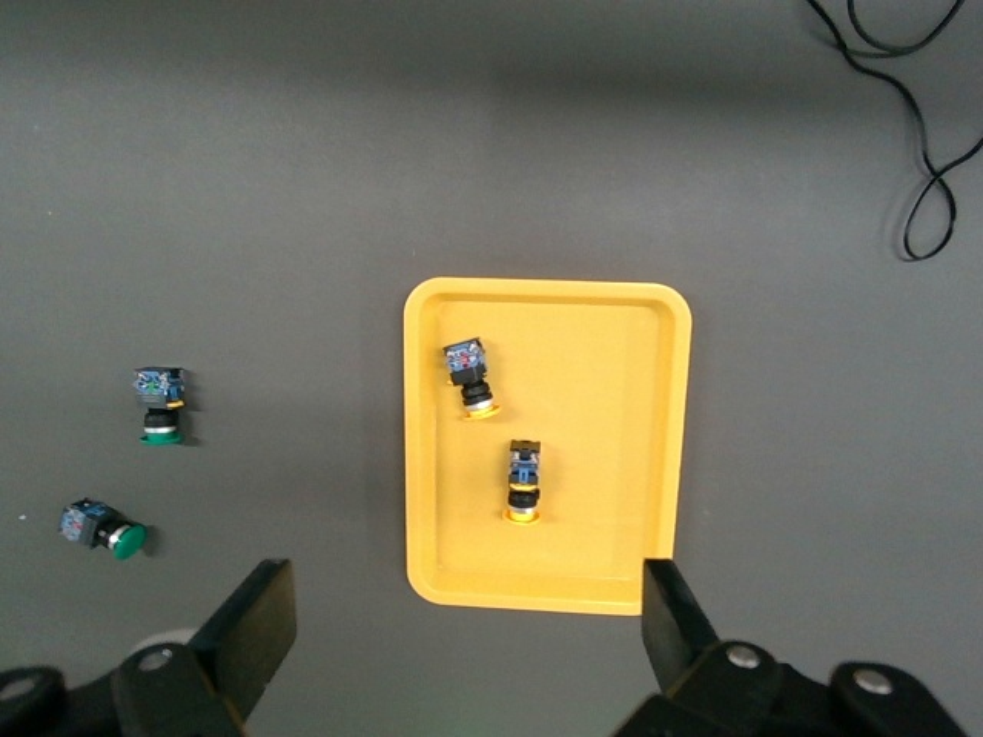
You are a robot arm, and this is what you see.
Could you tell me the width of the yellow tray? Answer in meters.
Best guess: 0.267 meters.
